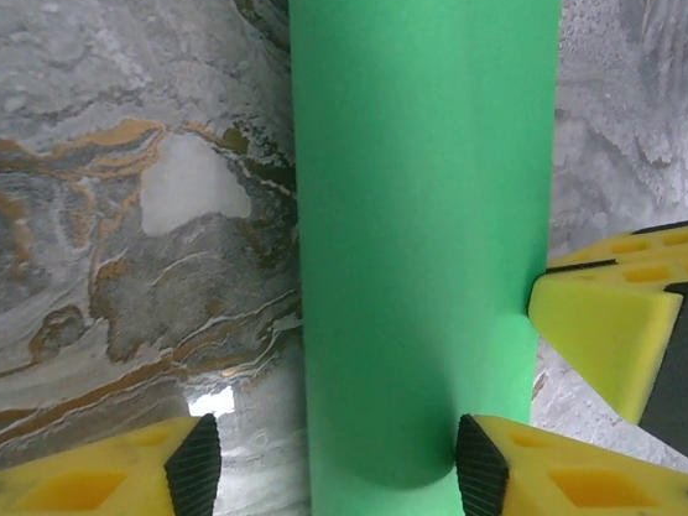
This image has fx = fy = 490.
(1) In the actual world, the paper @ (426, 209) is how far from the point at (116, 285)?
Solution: Around 5.7 cm, point to point.
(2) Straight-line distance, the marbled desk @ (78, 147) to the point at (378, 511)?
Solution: Roughly 8.8 cm in a straight line.
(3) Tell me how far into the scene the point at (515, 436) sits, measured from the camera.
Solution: Close to 7.9 cm.
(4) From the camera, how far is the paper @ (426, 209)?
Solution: Depth: 8.9 cm.
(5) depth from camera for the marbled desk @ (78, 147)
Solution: Its depth is about 7.7 cm.
